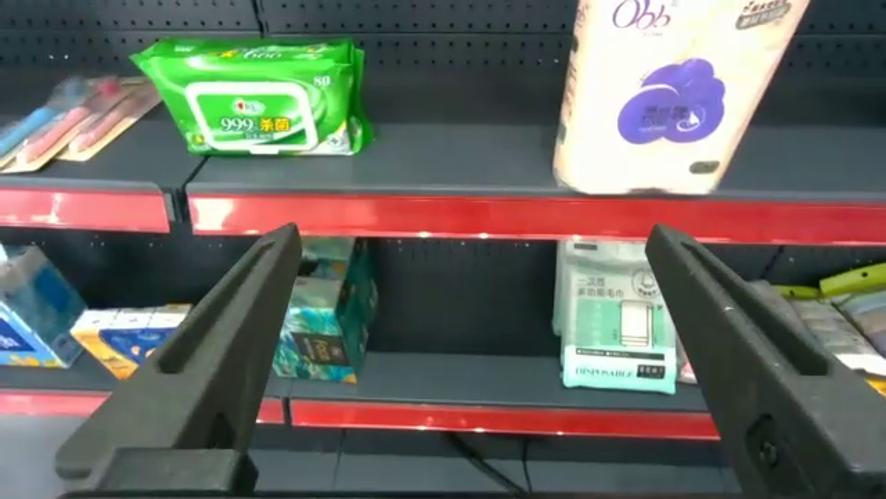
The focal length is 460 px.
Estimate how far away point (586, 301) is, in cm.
71.7
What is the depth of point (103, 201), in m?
0.434
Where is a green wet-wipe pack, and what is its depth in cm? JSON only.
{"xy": [259, 96], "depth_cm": 42.0}
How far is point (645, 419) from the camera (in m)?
0.698
